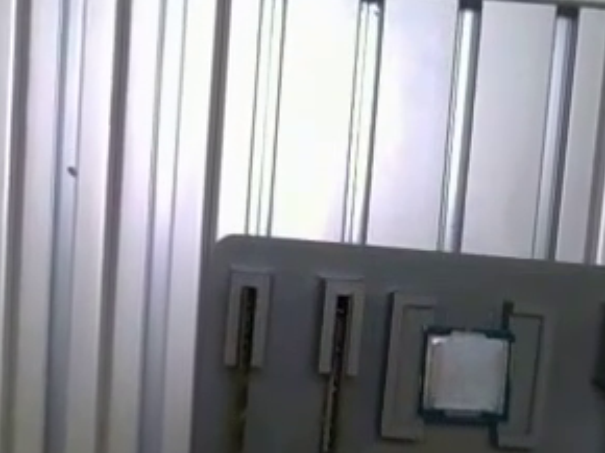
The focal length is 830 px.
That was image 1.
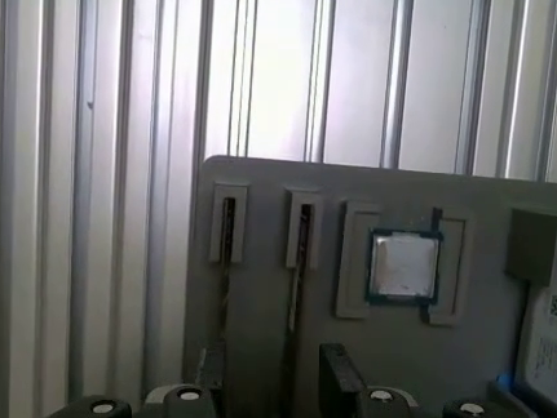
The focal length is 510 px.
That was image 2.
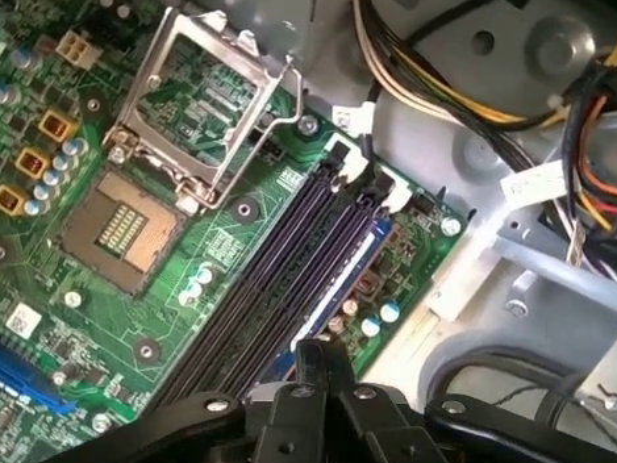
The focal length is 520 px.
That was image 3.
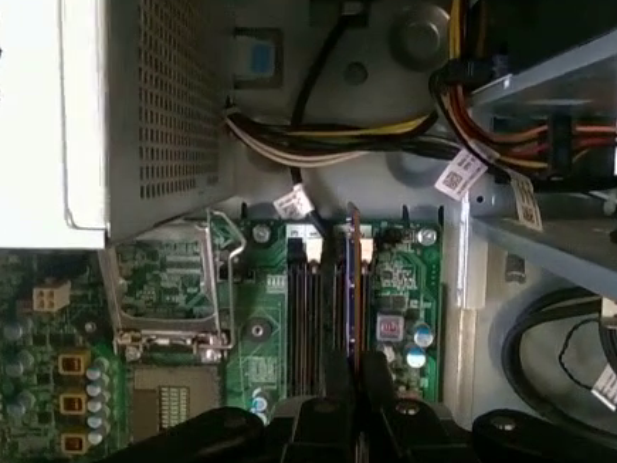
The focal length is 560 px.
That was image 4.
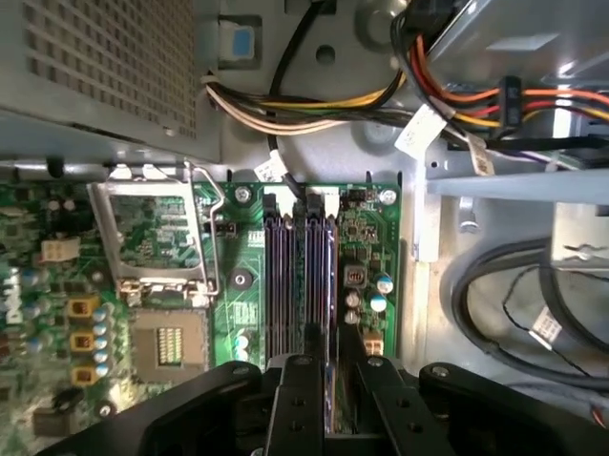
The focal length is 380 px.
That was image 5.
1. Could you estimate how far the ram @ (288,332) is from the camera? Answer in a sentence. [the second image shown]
The ram @ (288,332) is at a depth of 261 mm.
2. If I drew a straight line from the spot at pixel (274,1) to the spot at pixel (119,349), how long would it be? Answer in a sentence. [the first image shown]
Between the spot at pixel (274,1) and the spot at pixel (119,349), the distance is 153 mm.
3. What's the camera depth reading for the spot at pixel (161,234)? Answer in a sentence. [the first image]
Relative to the camera, the spot at pixel (161,234) sits at a depth of 335 mm.
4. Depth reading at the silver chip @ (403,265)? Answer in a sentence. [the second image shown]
The silver chip @ (403,265) lies at roughly 253 mm from the camera.
